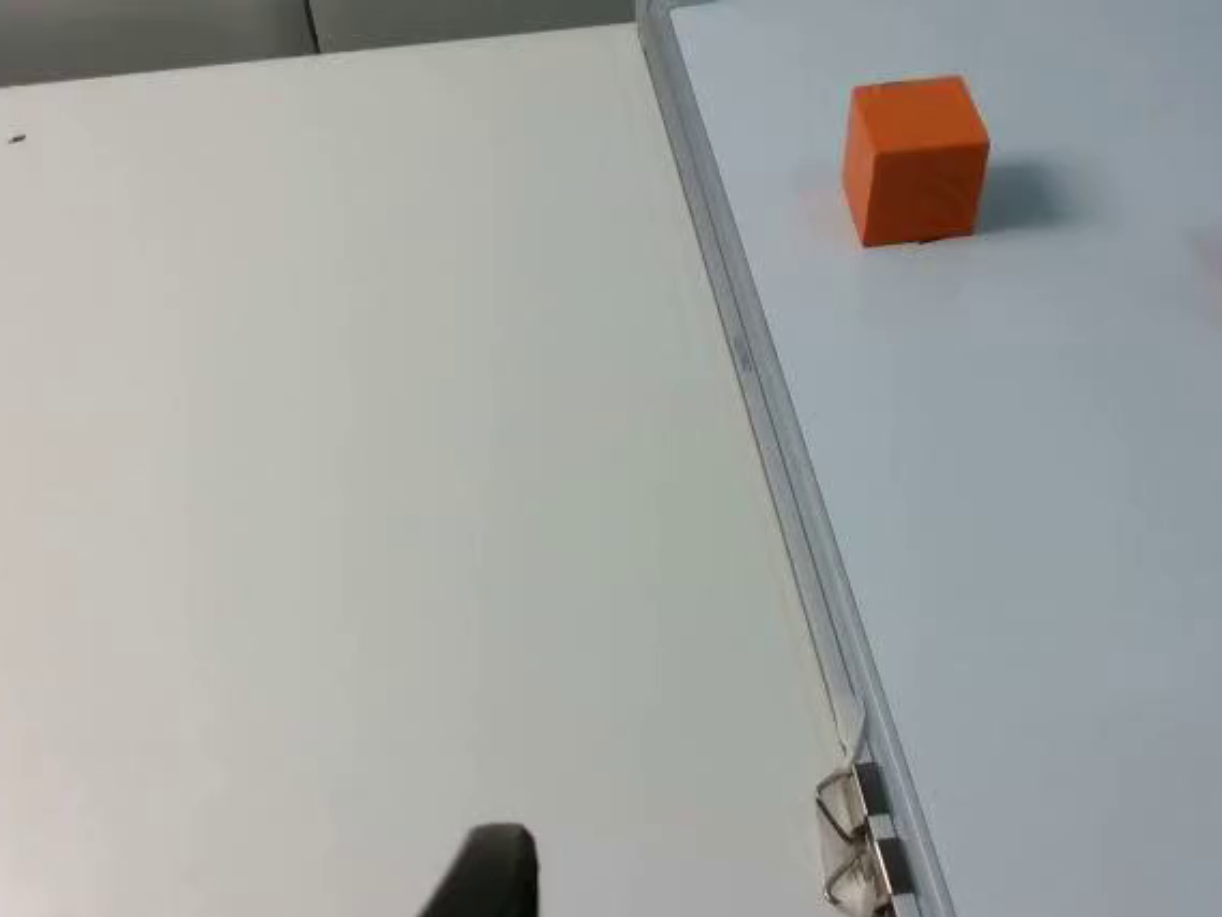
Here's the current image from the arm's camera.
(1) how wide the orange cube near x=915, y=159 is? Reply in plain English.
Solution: I'd say 6.4 cm.
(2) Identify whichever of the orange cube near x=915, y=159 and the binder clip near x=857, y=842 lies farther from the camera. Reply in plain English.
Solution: The orange cube, I'd say.
